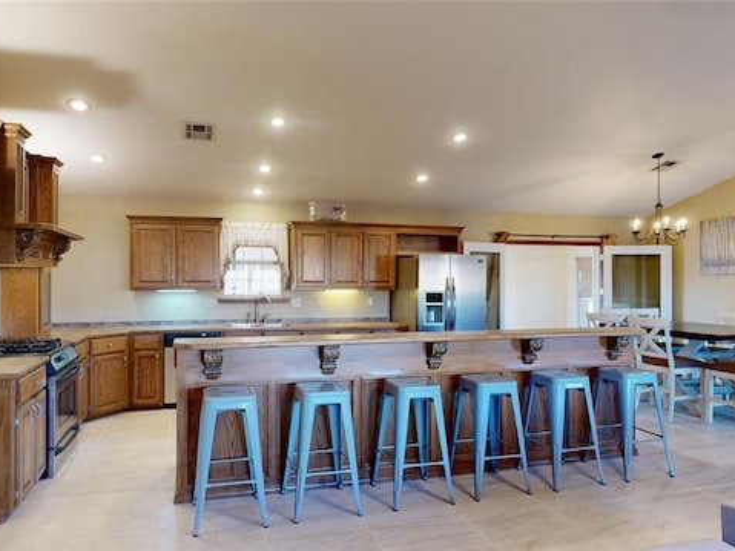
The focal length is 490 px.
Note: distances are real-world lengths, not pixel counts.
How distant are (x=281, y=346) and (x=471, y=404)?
144 centimetres

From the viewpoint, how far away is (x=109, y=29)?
295 centimetres

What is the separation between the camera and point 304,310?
20.5 feet

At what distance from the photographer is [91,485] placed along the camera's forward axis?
314 centimetres

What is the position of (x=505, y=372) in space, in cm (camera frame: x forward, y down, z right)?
(366, 69, 98)

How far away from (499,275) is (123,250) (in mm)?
4778

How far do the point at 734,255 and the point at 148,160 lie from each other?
23.3 ft

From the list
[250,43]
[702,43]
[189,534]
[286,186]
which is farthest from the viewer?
[286,186]

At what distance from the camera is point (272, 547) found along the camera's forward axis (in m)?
2.48

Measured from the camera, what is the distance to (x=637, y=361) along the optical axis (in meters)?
4.28

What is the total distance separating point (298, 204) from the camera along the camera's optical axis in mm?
6213

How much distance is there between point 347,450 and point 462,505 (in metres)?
0.79

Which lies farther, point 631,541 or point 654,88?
point 654,88

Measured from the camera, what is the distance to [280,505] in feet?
9.65

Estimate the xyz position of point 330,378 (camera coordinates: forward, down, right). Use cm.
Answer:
(324, 68, -25)

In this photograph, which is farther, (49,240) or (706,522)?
(49,240)

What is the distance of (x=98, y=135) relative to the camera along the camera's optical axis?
416 cm

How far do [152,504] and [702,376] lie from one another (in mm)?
5198

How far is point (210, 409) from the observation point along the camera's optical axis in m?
2.65

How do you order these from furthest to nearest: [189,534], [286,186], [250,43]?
1. [286,186]
2. [250,43]
3. [189,534]

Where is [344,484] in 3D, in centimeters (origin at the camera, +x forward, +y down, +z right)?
(326, 138, -16)

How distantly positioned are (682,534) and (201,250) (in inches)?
187

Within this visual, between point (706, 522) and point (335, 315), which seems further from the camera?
point (335, 315)
